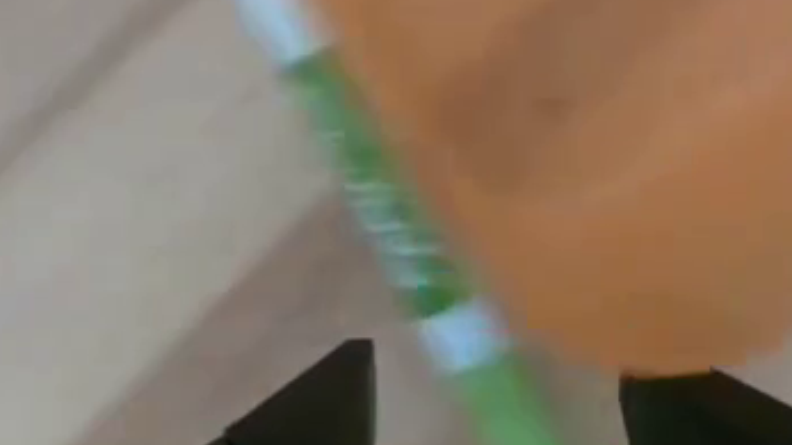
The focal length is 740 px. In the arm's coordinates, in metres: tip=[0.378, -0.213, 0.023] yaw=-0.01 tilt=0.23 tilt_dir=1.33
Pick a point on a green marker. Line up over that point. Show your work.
Green marker: pixel (471, 345)
Going straight down, the gripper lands at: (473, 323)
Offset right in the picture ≈ 0.000 m
Offset up in the picture ≈ -0.004 m
Picture right, in the arm's axes = (cos(yaw), sin(yaw)) = (cos(-0.01), sin(-0.01)) = (1.000, -0.010)
Picture up, in the arm's axes = (-sin(yaw), cos(yaw)) = (0.010, 1.000)
Move = offset right · picture right + offset up · picture up = 0.000 · (1.000, -0.010) + (-0.004) · (0.010, 1.000) = (0.000, -0.004) m
New position = tip + move = (0.378, -0.213) + (0.000, -0.004) = (0.378, -0.217) m
Distance to move = √(0.000² + (-0.004)²) = 0.004 m
Lined up already (within 0.02 m)? 0.004 < 0.02, so yes
